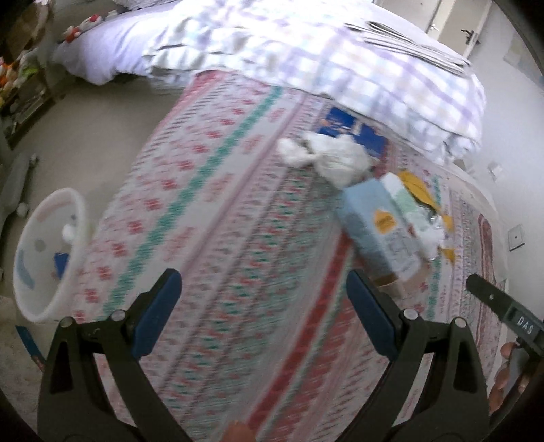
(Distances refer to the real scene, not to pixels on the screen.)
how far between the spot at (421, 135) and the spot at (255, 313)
0.325 m
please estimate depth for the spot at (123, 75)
0.732 m
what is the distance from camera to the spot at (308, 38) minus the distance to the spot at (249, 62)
-0.045 m
